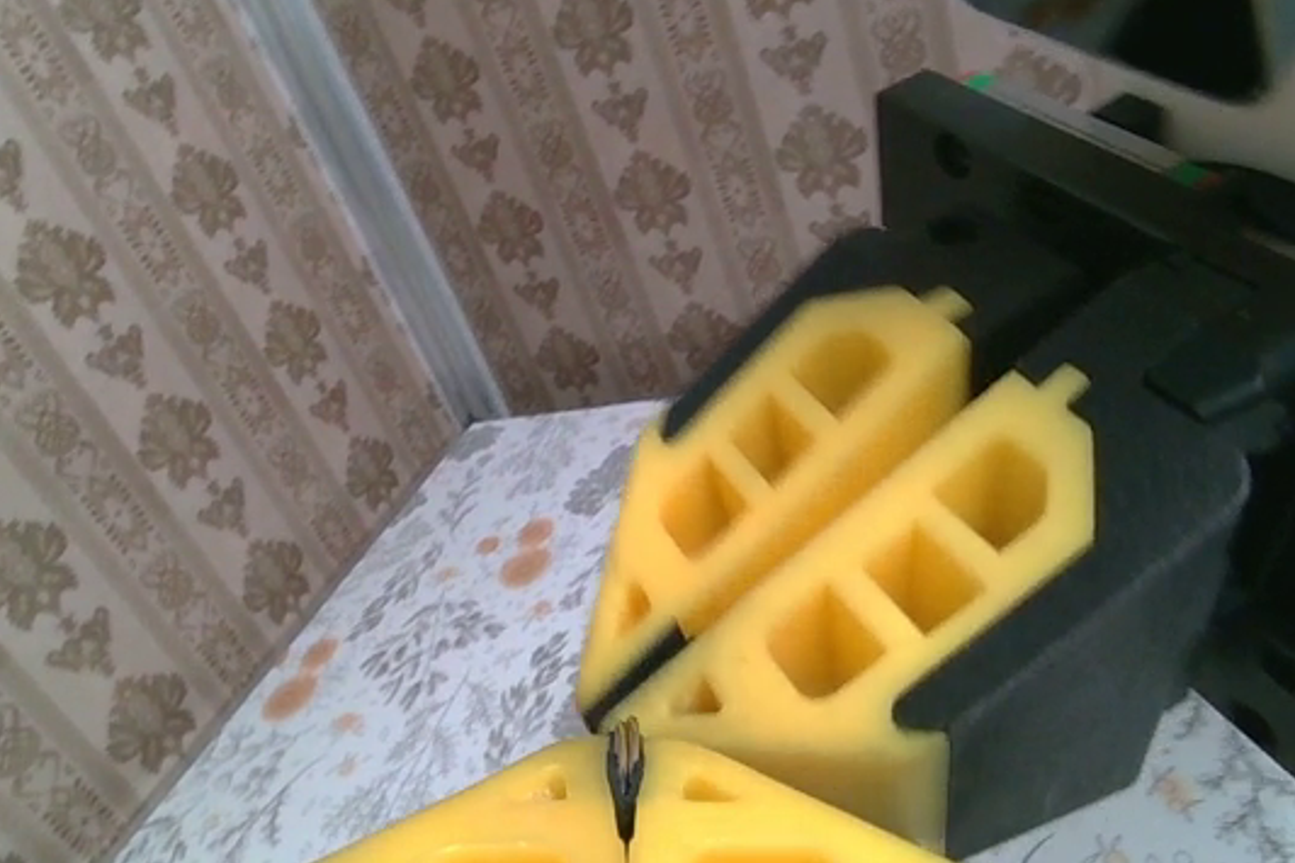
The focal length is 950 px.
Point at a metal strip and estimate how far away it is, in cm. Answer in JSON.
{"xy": [317, 69], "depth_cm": 79.7}
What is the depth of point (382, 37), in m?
0.774
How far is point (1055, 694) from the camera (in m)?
0.090
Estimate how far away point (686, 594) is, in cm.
10.8
